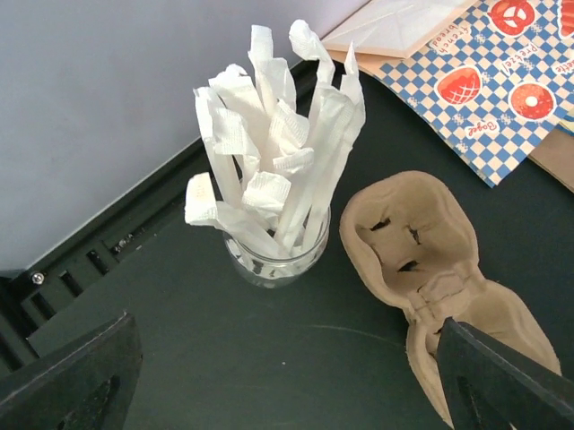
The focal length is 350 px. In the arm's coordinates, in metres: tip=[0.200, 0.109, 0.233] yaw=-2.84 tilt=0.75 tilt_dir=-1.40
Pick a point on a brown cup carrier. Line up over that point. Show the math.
Brown cup carrier: at (407, 233)
Where the gripper would land: (260, 328)
Offset right in the picture ~ 0.135 m
Offset up in the picture ~ 0.087 m
Picture right, in the arm's axes = (cos(yaw), sin(yaw)) = (cos(-2.84), sin(-2.84)) = (-0.955, -0.297)
Picture up, in the arm's axes = (-sin(yaw), cos(yaw)) = (0.297, -0.955)
Move = offset right * picture right + offset up * picture up = 0.135 * (-0.955, -0.297) + 0.087 * (0.297, -0.955) = (-0.103, -0.123) m
Goal = tip + move = (0.200, 0.109) + (-0.103, -0.123) = (0.097, -0.014) m
Distance to move = sqrt((-0.103)**2 + (-0.123)**2) = 0.160 m
Already lined up (within 0.02 m)? 0.160 >= 0.02, so no
